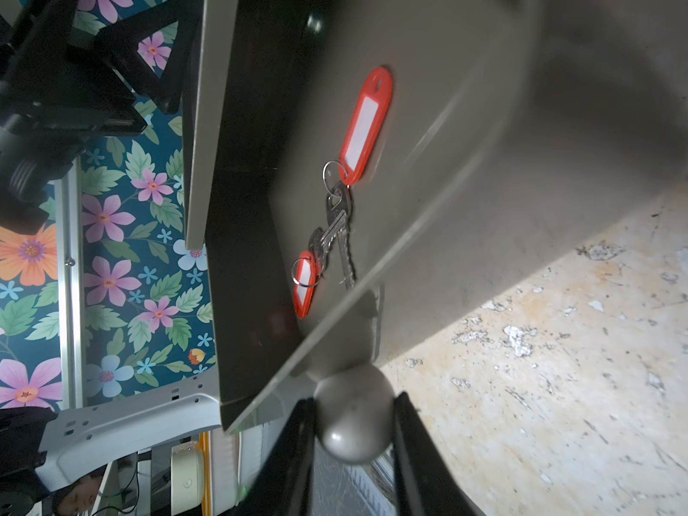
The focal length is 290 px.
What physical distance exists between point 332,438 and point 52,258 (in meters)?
0.719

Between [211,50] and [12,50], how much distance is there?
0.323 ft

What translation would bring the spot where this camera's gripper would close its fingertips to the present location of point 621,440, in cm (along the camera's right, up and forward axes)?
(16.4, -5.3, 7.6)

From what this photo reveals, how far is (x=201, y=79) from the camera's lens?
0.351 feet

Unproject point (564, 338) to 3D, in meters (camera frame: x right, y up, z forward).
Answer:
(0.150, -0.051, 0.196)

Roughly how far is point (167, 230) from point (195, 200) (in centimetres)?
56.8

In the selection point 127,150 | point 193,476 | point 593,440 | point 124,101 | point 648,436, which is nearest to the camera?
point 648,436

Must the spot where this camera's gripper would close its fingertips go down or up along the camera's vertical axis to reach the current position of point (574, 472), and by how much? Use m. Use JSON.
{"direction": "down", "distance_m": 0.084}

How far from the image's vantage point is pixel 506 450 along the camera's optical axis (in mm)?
232

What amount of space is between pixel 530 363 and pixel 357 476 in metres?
0.308

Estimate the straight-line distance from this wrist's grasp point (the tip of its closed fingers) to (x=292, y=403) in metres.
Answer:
0.039

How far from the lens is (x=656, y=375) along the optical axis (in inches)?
6.26

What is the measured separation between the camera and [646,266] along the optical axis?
0.161 meters

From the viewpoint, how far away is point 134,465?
29.01 inches

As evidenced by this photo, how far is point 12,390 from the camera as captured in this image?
21.87 inches

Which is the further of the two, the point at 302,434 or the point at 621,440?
the point at 621,440

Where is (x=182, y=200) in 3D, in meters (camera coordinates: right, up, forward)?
(-0.362, 0.120, 0.646)

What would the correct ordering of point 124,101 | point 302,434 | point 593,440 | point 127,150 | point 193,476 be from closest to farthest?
1. point 302,434
2. point 593,440
3. point 124,101
4. point 127,150
5. point 193,476

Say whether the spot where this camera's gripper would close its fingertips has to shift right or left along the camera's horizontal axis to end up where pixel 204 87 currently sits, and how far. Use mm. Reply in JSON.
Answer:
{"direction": "left", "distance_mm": 55}

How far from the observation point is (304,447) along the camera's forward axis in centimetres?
7.5

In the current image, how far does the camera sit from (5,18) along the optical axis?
0.115 m

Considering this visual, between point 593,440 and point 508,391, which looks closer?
point 593,440

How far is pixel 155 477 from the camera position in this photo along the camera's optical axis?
74.8cm

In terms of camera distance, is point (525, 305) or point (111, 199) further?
point (111, 199)

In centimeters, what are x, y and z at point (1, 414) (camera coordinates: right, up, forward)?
(-36.5, -15.6, 31.4)

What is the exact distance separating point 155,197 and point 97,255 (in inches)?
6.07

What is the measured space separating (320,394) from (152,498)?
956 millimetres
